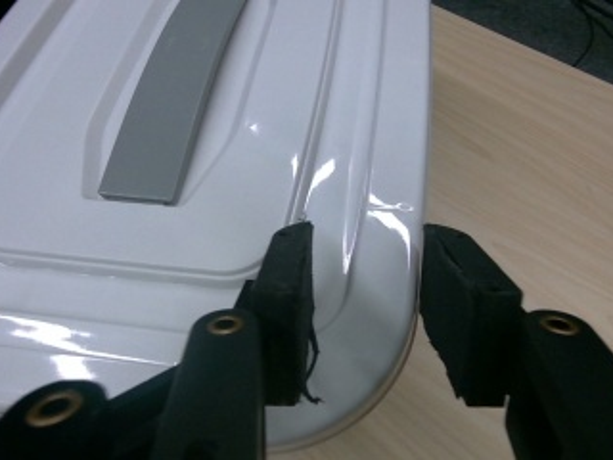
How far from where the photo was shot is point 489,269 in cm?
7.8

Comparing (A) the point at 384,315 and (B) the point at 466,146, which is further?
(B) the point at 466,146

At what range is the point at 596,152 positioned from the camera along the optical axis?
0.889 feet

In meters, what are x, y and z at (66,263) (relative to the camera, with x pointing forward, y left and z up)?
(0.122, 0.068, -0.010)

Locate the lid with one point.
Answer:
(165, 192)

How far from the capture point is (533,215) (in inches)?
10.04

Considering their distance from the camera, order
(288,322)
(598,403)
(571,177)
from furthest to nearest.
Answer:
(571,177), (288,322), (598,403)

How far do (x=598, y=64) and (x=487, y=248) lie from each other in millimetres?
1238

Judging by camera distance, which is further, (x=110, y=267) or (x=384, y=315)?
(x=110, y=267)

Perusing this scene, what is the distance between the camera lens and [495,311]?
2.76 inches

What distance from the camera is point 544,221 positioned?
25.2cm

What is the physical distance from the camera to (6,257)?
0.126m

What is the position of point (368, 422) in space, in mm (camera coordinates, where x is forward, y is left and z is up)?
(212, -32, -99)

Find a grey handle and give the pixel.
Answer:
(169, 106)

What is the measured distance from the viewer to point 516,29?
4.032 ft

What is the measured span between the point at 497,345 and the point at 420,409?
0.160m

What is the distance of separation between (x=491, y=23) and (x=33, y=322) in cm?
147.2

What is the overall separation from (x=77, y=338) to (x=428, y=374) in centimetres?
17.5

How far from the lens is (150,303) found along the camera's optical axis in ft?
0.368
